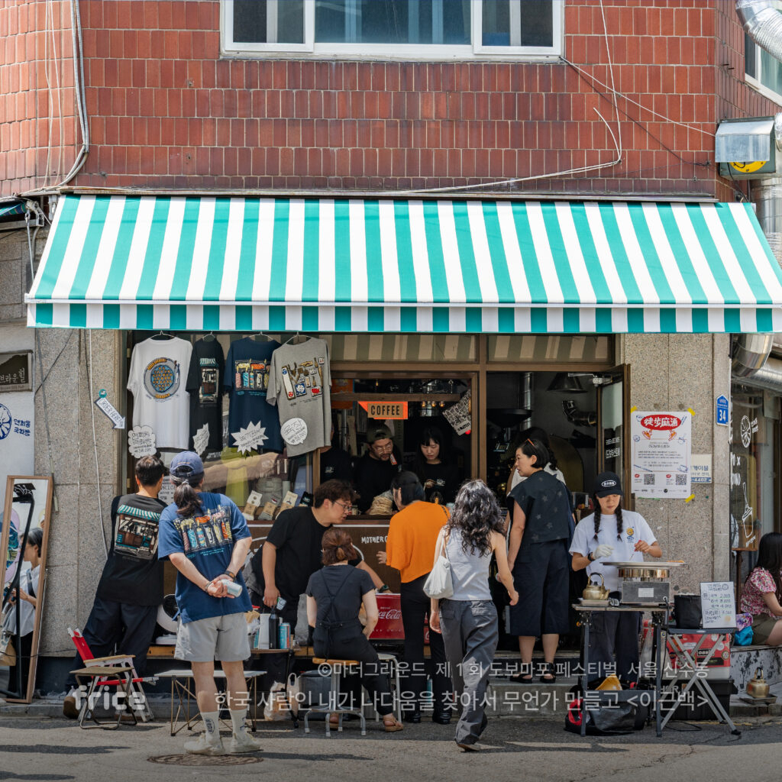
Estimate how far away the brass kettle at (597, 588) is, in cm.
1810.9
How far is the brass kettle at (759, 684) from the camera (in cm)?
2014.1
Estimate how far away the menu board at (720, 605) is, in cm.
1834.4
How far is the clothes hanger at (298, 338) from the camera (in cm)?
2148.4
